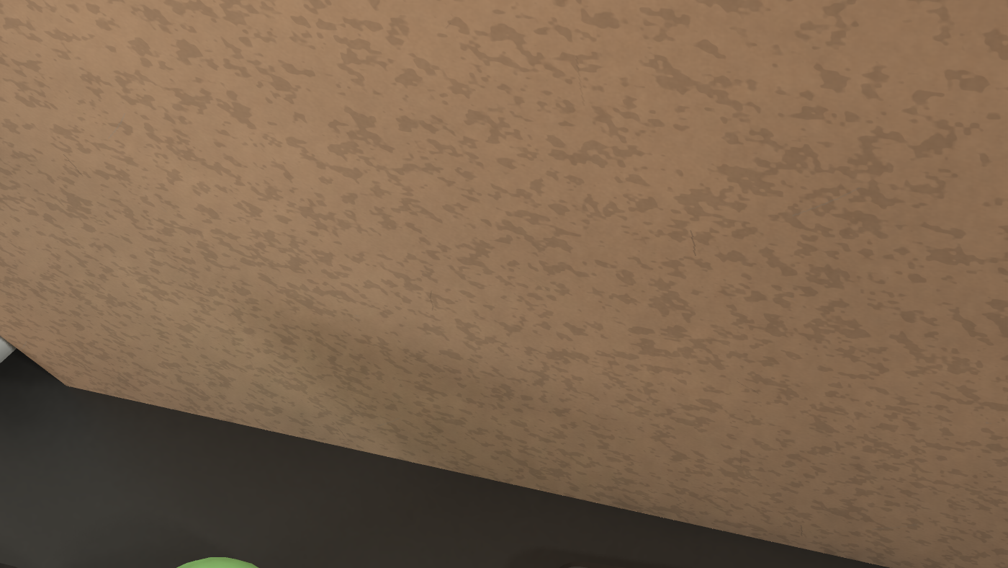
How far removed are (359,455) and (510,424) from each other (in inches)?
3.02

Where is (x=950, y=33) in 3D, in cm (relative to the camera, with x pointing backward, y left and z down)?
(-14.6, -4.9, -2.7)

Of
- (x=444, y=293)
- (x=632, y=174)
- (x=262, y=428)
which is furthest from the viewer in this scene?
(x=262, y=428)

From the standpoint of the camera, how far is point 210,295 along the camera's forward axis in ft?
0.987

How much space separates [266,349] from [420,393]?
0.132ft

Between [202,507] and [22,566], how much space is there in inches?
2.34

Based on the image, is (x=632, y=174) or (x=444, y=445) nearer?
(x=632, y=174)

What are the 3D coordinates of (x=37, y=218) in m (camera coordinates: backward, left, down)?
(-0.294, 0.104, -0.015)

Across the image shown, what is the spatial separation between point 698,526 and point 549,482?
0.039m

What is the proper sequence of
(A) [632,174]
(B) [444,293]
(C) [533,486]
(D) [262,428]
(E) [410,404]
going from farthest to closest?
(D) [262,428] > (C) [533,486] > (E) [410,404] > (B) [444,293] > (A) [632,174]

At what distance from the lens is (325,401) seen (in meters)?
0.344

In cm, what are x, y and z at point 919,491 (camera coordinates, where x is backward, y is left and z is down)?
(-26.5, -8.3, 4.1)

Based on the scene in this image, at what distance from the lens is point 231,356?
337 mm

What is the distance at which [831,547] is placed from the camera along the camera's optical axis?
0.313 metres

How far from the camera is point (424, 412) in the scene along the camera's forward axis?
325mm

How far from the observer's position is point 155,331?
0.340 meters

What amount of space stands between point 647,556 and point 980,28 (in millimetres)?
212

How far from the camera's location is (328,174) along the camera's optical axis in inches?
8.93

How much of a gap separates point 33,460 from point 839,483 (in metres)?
0.255

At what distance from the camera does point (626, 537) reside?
13.23 inches

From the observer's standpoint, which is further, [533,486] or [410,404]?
[533,486]

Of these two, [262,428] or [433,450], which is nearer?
[433,450]

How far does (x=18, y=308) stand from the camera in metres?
0.362
